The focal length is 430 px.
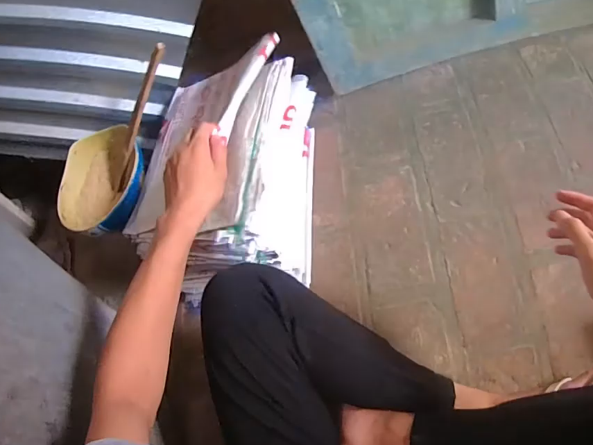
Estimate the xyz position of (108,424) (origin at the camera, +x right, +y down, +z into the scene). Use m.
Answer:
(-0.183, 0.176, 0.333)

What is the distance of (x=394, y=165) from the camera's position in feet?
2.489

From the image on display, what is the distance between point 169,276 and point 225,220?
16.7 centimetres

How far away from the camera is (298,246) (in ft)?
2.424

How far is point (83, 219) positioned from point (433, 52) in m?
0.800

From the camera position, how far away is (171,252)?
45.6 centimetres

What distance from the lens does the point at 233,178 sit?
63.9cm

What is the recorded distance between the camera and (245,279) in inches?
21.26

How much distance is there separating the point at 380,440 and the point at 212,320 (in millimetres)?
263

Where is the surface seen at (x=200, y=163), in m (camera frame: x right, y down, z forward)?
(-0.119, -0.072, 0.512)

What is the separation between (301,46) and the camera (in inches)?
35.22

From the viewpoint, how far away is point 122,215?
0.744 meters

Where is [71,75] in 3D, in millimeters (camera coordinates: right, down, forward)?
(-493, -309, 777)

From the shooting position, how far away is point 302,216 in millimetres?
760

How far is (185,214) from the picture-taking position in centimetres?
48.5
